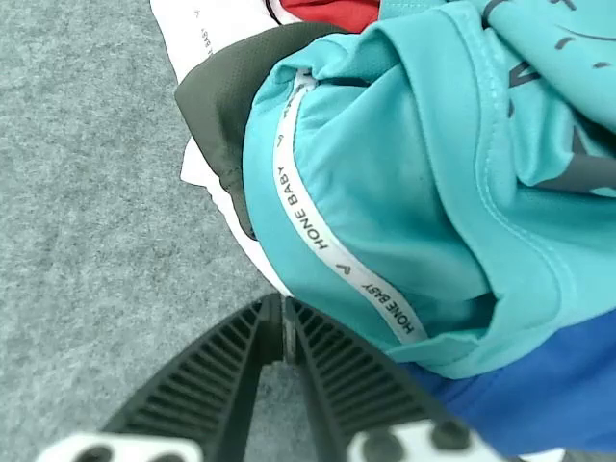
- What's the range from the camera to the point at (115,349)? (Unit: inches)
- approx. 6.2 in
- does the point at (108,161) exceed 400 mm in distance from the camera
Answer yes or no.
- no
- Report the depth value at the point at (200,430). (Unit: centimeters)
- approx. 8.2 cm
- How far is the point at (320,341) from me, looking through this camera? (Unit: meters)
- approx. 0.108 m
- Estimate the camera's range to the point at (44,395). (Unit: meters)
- approx. 0.148 m
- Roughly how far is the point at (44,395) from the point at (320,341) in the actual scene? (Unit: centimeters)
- approx. 10.5 cm
